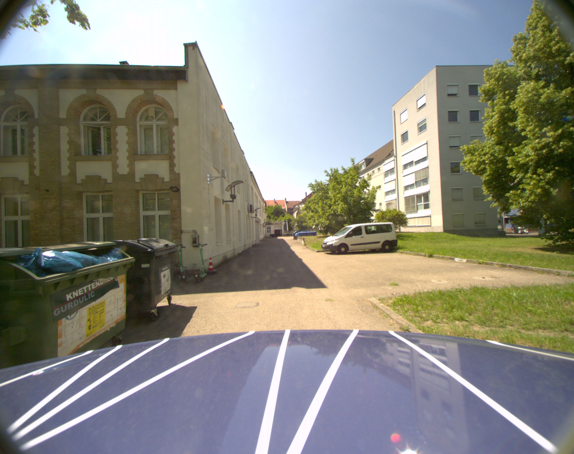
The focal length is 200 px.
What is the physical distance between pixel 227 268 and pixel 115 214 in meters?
4.75

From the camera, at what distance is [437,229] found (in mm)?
24291

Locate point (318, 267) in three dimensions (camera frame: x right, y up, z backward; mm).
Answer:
(1352, -1687, -8971)

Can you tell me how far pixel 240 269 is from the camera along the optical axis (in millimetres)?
9019

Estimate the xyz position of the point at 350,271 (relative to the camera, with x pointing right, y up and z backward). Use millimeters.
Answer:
(2428, -1612, -7813)

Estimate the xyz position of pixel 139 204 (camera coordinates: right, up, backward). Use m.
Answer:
(-5.83, 0.97, -7.91)

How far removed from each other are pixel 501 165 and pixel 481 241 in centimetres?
935

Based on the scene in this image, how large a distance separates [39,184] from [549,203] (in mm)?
20768

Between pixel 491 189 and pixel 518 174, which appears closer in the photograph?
pixel 518 174

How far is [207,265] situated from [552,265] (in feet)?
38.7

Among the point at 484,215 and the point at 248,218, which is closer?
the point at 248,218

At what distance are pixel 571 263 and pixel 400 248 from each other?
23.4 feet

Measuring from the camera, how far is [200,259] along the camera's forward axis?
6819 mm

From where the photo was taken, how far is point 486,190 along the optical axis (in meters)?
11.7

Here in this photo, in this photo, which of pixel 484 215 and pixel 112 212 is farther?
pixel 484 215

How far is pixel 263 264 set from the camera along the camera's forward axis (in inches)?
404

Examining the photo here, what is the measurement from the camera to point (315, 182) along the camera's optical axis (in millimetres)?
23140

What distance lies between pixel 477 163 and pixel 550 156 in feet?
9.03

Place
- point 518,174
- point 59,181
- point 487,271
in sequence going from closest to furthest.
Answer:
point 487,271 → point 59,181 → point 518,174

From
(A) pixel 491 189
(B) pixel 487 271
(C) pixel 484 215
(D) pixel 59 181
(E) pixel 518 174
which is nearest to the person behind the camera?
(B) pixel 487 271

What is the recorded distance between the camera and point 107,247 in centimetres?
826

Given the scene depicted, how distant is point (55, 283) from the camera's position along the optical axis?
181 cm

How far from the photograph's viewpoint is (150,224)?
329 inches
